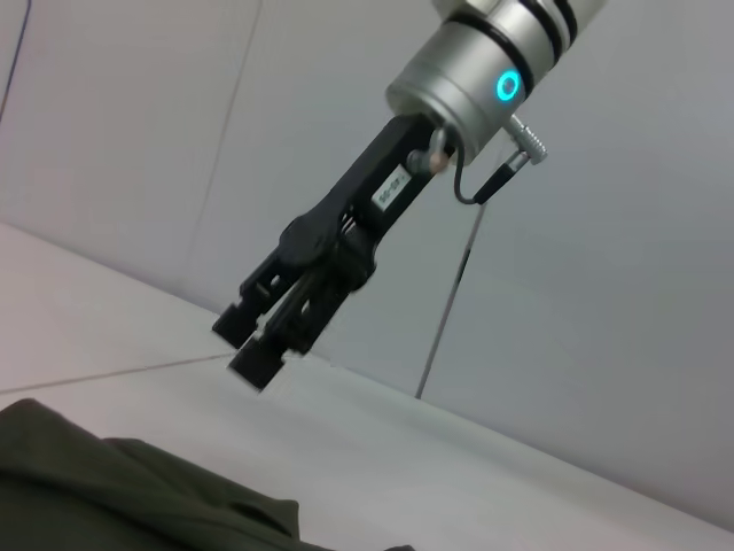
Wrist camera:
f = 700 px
more remote of the spot at <362, 398> and the spot at <120, 117>	The spot at <120, 117>.
the spot at <418, 513> range from camera	533 mm.
depth of the spot at <229, 289>	964 mm.
